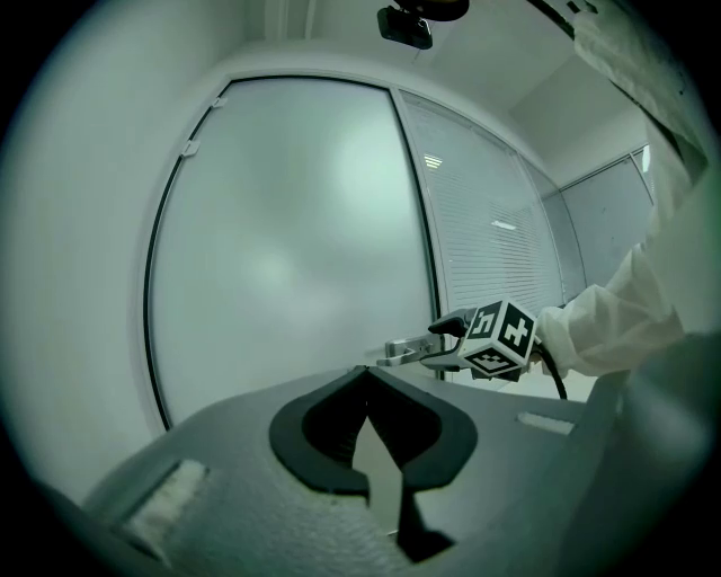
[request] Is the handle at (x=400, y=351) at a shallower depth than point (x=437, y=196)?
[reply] Yes
